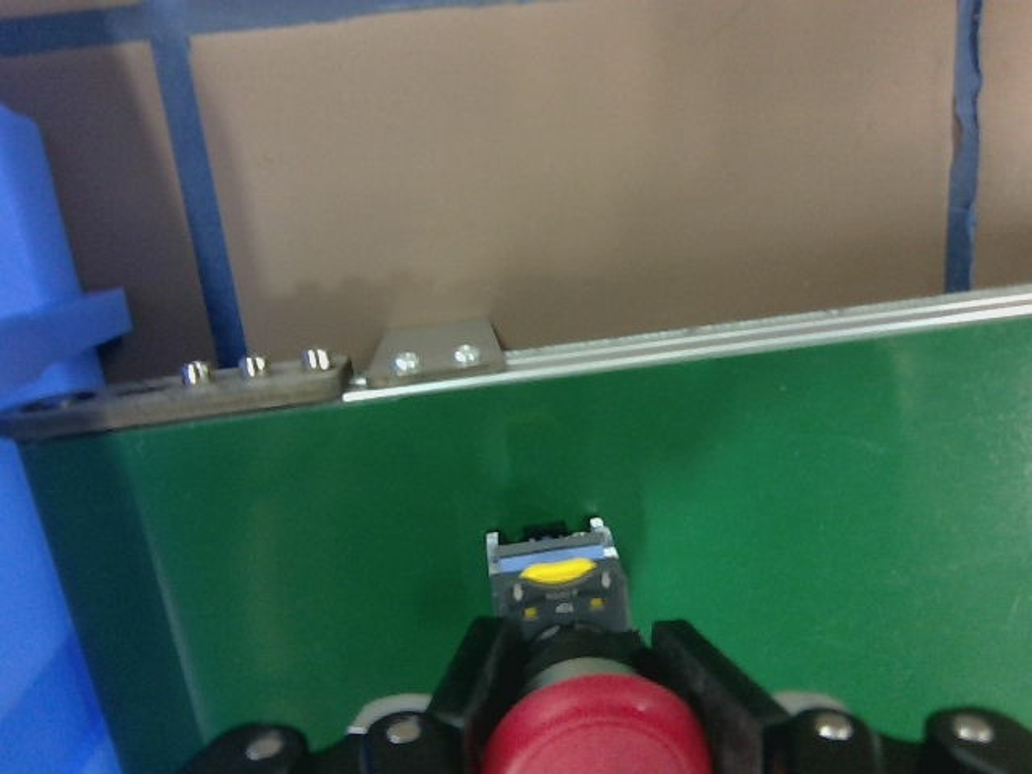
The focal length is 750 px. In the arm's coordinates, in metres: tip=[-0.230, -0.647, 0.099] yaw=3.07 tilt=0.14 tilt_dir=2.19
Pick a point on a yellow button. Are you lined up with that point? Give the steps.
Yellow button: at (553, 573)
Where the gripper would land: (530, 488)
Offset right in the image ≈ -0.004 m
Offset up in the image ≈ 0.019 m, after correcting for the viewing angle (in raw pixels, the point is below the landing spot)
Image right, in the arm's axes = (cos(yaw), sin(yaw)) = (cos(3.07), sin(3.07)) = (-0.997, 0.072)
Image up, in the arm's axes = (-sin(yaw), cos(yaw)) = (-0.072, -0.997)
Move = offset right × image right + offset up × image up = -0.004 × (-0.997, 0.072) + 0.019 × (-0.072, -0.997) = (0.003, -0.019) m
Target = tip + move = (-0.230, -0.647) + (0.003, -0.019) = (-0.227, -0.666) m
Distance to move = √(0.003² + (-0.019)²) = 0.019 m
Lined up (within 0.02 m)? 0.019 < 0.02, so yes
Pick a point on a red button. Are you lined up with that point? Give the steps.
Red button: at (597, 724)
Where the gripper would land: (530, 488)
Offset right in the image ≈ -0.004 m
Offset up in the image ≈ 0.017 m, after correcting for the viewing angle (in raw pixels, the point is below the landing spot)
Image right, in the arm's axes = (cos(yaw), sin(yaw)) = (cos(3.07), sin(3.07)) = (-0.997, 0.072)
Image up, in the arm's axes = (-sin(yaw), cos(yaw)) = (-0.072, -0.997)
Move = offset right × image right + offset up × image up = -0.004 × (-0.997, 0.072) + 0.017 × (-0.072, -0.997) = (0.003, -0.017) m
Target = tip + move = (-0.230, -0.647) + (0.003, -0.017) = (-0.227, -0.664) m
Distance to move = √(0.003² + (-0.017)²) = 0.017 m
Lined up (within 0.02 m)? 0.017 < 0.02, so yes
